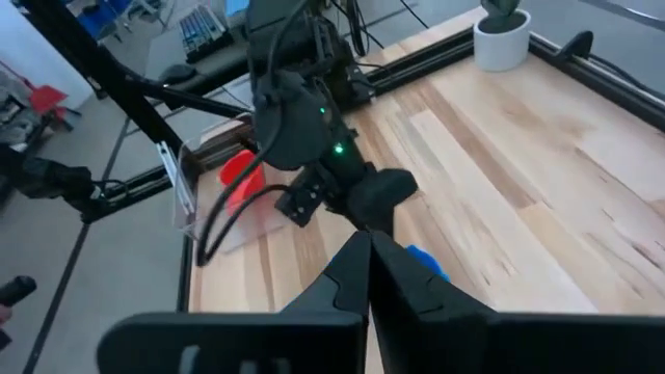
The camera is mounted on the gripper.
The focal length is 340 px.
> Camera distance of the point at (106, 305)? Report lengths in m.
1.780
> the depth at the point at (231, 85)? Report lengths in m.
1.011
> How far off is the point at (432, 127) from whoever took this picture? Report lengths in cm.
60.4
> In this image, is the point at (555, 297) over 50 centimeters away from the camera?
No
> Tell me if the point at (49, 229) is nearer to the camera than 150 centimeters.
No
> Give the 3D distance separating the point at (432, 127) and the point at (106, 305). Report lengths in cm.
198.4
